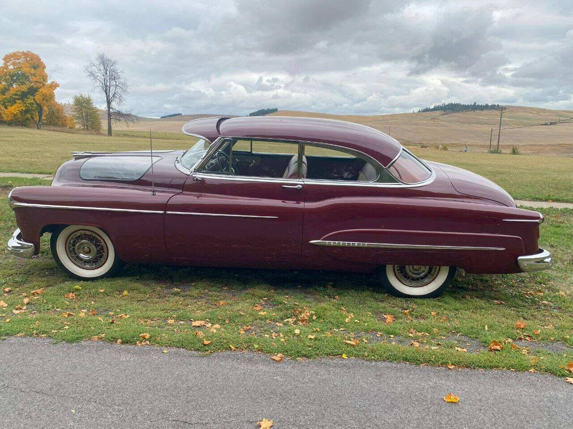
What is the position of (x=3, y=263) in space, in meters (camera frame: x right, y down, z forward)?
(-3.39, 0.59, 5.11)

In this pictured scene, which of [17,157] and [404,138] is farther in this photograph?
[404,138]

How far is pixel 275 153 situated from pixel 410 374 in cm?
296

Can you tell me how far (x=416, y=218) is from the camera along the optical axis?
162 inches

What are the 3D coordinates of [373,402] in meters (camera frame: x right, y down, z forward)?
(0.54, 1.17, 2.65)

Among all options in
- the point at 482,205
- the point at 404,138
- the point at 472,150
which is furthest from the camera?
the point at 404,138

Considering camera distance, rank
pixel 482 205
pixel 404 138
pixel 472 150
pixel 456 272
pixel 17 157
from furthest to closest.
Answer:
pixel 404 138 > pixel 472 150 > pixel 17 157 > pixel 456 272 > pixel 482 205

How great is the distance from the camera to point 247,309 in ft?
13.0

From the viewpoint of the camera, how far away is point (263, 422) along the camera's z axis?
8.03ft

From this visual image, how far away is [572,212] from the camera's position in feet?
29.3

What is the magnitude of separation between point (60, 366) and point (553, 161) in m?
37.8

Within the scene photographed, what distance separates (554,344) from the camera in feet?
11.5

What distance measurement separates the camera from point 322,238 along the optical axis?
4160 mm

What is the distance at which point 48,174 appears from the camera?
1213cm

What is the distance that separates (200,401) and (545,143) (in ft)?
289

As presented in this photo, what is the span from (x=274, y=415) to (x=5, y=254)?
180 inches

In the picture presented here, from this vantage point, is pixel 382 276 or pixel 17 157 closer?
pixel 382 276

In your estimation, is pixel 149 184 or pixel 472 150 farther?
pixel 472 150

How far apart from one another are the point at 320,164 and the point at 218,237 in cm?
146

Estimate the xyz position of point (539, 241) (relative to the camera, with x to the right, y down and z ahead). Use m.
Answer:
(3.97, 0.42, 6.69)

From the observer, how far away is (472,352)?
10.9 ft

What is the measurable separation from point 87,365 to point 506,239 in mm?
3767

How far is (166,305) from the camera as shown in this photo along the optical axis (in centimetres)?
402
